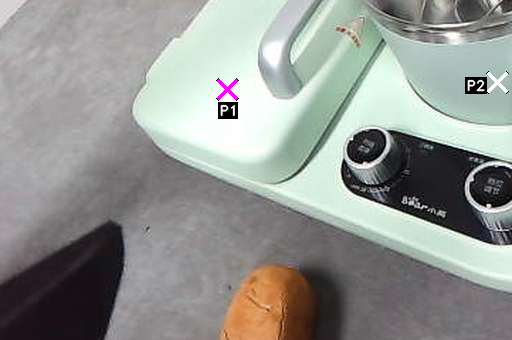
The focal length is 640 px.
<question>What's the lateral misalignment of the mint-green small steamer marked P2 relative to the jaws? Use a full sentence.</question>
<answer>The lateral offset of the mint-green small steamer marked P2 from the gripper fingertips is 3.8 inches to the right.</answer>
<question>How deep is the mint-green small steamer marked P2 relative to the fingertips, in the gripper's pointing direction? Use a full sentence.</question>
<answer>Along where the gripper points, the separation between its tips and the mint-green small steamer marked P2 is 9.0 inches.</answer>
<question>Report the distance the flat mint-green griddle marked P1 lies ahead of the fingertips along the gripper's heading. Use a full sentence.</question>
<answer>The remaining forward travel before the fingers are even with the flat mint-green griddle marked P1 is 12.9 inches.</answer>
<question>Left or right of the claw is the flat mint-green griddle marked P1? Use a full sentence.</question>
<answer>For alignment with the flat mint-green griddle marked P1, the direction of travel is left.</answer>
